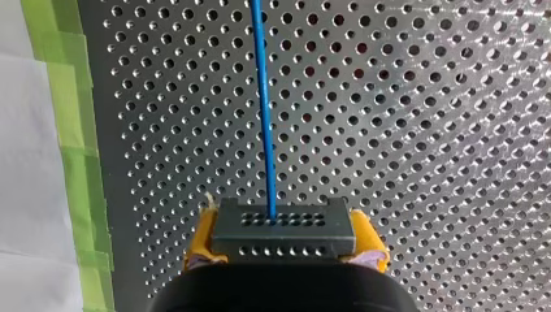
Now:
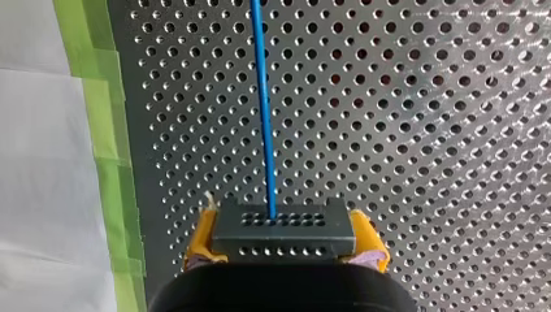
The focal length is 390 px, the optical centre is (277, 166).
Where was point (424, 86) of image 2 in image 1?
[396, 81]
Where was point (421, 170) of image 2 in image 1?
[391, 165]
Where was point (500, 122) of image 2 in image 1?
[469, 119]
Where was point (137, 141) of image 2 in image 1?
[104, 130]
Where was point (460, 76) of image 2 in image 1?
[431, 72]
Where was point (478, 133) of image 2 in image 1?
[447, 129]
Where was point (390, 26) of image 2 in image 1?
[364, 20]
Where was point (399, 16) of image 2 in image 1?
[374, 10]
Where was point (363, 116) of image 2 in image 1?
[336, 109]
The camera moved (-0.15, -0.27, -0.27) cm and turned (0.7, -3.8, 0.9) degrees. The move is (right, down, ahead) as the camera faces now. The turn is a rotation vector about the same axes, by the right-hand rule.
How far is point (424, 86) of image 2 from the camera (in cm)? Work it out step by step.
Same point in image 1: (396, 81)
Lens distortion: small
Corrected for the turn = (396, 81) rotated by (-0.7, 3.8, -0.9) degrees = (423, 82)
Shift in y = 82 - 86 = -4 px, too small to triangulate
Depth by eye ~ 31.7 cm
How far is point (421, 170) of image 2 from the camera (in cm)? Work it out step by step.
Same point in image 1: (391, 165)
Lens distortion: small
Corrected for the turn = (391, 165) rotated by (-0.7, 3.8, -0.9) degrees = (420, 168)
Shift in y = 168 - 170 = -2 px, too small to triangulate
Depth by eye ~ 35.0 cm
